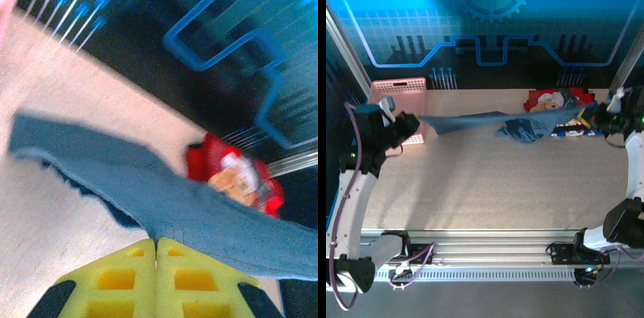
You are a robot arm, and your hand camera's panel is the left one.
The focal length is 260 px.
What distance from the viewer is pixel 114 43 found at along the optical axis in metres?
0.533

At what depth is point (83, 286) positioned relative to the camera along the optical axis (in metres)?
0.060

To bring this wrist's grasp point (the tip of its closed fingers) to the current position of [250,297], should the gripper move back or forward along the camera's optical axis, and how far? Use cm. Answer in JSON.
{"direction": "back", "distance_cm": 3.6}

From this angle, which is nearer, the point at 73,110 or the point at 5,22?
the point at 5,22

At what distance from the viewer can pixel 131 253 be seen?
0.079 metres

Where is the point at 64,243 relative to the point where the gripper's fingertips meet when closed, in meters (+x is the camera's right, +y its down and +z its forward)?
(-0.142, 0.094, 0.296)

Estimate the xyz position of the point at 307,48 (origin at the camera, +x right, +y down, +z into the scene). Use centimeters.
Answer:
(31.1, -23.1, 54.3)

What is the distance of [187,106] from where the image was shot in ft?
2.294

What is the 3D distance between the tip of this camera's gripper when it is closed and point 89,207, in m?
0.369

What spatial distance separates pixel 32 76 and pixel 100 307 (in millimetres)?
477

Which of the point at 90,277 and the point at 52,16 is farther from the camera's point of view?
the point at 52,16

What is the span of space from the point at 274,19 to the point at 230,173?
13.30 inches

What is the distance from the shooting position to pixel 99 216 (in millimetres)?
446

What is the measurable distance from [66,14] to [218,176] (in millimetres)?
463

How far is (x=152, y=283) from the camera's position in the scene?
0.063m

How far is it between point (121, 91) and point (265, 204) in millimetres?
459

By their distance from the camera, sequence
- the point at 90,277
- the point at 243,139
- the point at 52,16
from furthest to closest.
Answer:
the point at 243,139 → the point at 52,16 → the point at 90,277

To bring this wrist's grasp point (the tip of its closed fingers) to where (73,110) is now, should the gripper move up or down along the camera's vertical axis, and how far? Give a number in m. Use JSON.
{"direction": "up", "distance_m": 0.125}

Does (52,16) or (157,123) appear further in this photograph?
(157,123)

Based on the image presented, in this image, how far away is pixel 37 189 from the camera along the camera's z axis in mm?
387

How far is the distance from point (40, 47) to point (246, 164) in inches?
21.93

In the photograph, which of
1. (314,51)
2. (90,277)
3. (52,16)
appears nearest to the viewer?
(90,277)

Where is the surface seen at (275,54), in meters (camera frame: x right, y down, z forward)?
(0.250, -0.224, 0.556)

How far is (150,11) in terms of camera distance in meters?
0.475

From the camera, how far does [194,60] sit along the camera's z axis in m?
0.571

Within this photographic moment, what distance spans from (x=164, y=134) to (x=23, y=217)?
391 millimetres

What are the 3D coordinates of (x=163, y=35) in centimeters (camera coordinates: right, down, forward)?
(1.0, -24.9, 51.8)
